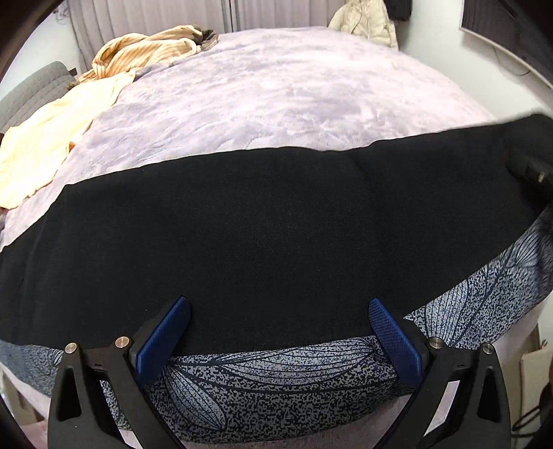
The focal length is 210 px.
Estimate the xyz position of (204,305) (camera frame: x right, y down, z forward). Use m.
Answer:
(-0.040, 0.038, 0.111)

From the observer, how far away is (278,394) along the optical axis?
3.36 inches

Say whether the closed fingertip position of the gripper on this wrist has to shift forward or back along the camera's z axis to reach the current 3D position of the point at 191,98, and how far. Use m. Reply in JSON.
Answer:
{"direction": "forward", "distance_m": 0.058}

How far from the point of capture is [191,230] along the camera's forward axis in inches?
5.04

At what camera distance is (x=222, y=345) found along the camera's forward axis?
10.2 centimetres

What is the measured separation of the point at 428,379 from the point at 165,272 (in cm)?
13.9

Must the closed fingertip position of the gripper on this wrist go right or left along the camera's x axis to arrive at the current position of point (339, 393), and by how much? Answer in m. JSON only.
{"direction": "right", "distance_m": 0.033}

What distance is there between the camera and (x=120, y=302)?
108mm

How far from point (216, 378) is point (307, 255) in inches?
3.31

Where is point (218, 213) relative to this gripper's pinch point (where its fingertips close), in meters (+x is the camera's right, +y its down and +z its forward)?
(-0.036, -0.049, 0.001)

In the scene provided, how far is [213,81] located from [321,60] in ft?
0.525

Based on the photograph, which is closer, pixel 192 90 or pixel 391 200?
pixel 391 200

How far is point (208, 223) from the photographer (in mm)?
129

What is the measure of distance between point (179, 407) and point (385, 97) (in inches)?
12.26

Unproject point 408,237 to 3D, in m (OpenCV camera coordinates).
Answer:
(0.086, 0.001, 0.121)

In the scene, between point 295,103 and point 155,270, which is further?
point 295,103

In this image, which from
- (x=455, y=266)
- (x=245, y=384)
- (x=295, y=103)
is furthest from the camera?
(x=295, y=103)

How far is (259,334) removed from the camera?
4.14 inches

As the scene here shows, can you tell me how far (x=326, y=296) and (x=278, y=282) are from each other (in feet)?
0.089

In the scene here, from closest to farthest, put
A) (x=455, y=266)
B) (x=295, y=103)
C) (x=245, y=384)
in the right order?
(x=245, y=384) < (x=455, y=266) < (x=295, y=103)

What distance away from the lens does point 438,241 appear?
4.64 inches

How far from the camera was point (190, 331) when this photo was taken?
4.09 inches

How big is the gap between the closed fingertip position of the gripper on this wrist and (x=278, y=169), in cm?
8.1

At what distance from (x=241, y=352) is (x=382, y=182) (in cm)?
14.2

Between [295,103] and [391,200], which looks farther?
[295,103]

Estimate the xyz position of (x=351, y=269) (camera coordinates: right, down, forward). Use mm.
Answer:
(43, 19, 115)

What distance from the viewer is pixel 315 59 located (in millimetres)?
233
